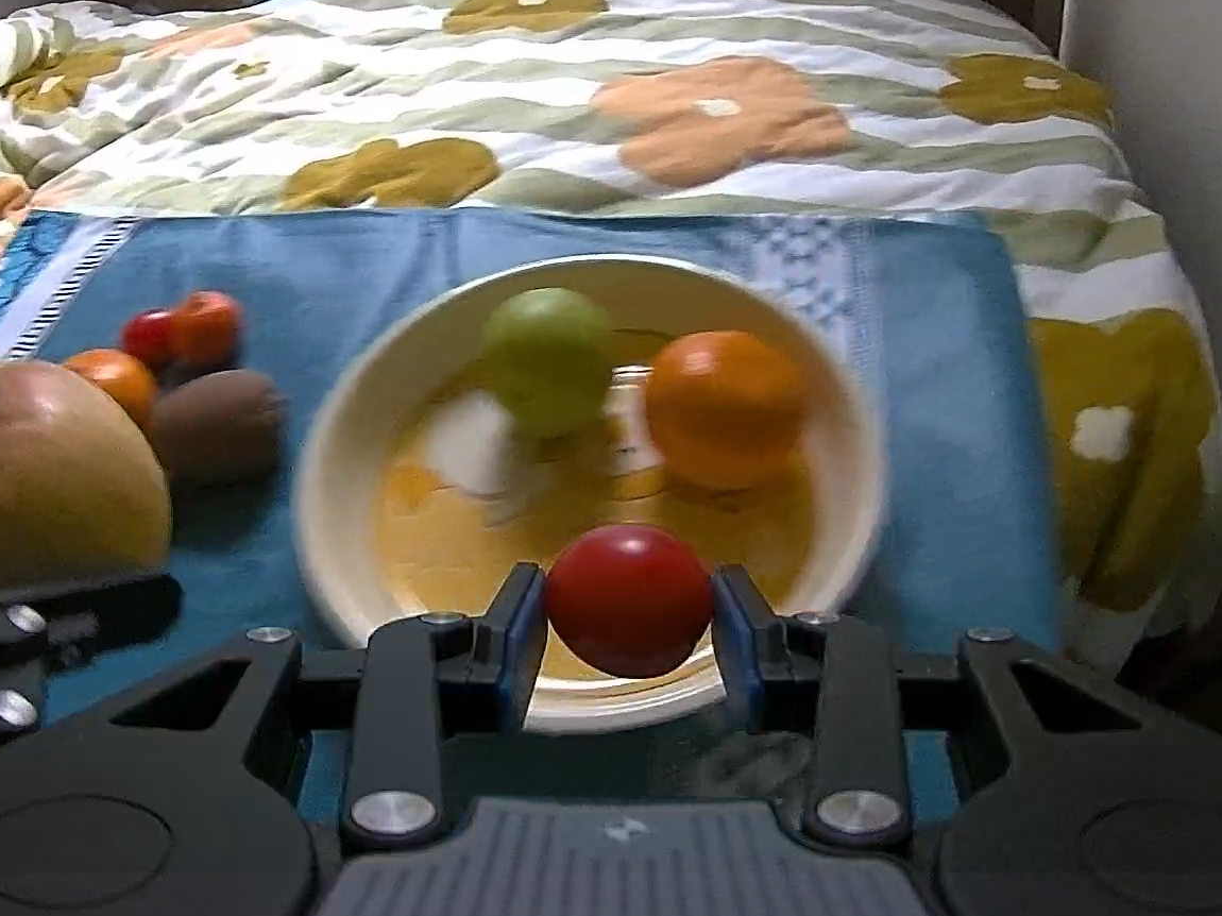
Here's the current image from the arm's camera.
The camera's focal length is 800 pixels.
Q: If the robot kept only the left half of the image, would the part of the blue cloth at (928, 305) still be visible?
(a) no (b) yes
A: a
Q: If you could just squeeze the small red tomato at (626, 593) through an opening, would the green apple at (544, 338) make it through that same opening?
(a) no (b) yes
A: a
Q: Suppose a fan blew on the blue cloth at (928, 305) from the side that faces away from the centre of the picture. Which way would it get pushed, right or left?
(a) left (b) right
A: a
Q: Suppose one were moved onto the camera's line of sight to the other, both keeping their distances. Which of the small red tomato at (626, 593) or the green apple at (544, 338) would be blocked?
(a) the small red tomato (b) the green apple
A: b
